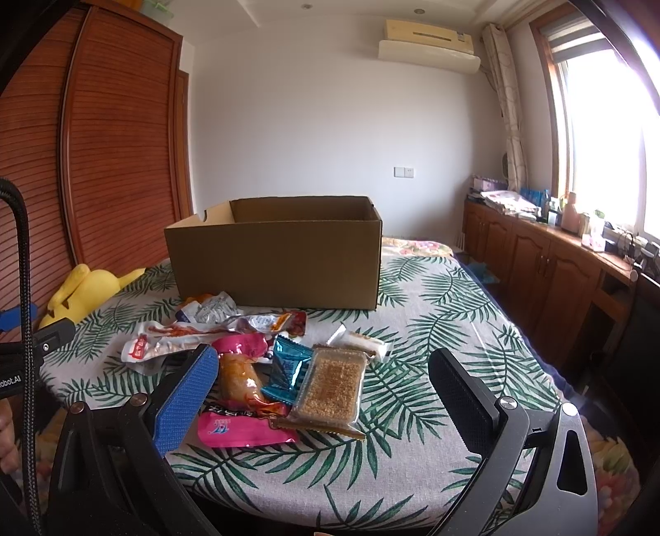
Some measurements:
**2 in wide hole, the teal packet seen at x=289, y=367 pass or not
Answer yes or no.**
yes

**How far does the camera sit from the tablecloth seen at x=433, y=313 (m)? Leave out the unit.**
0.324

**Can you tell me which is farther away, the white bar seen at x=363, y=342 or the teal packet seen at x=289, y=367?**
white bar

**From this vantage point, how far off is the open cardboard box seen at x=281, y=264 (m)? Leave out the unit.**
0.321

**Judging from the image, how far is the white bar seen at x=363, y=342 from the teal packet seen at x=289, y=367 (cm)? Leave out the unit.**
8.1

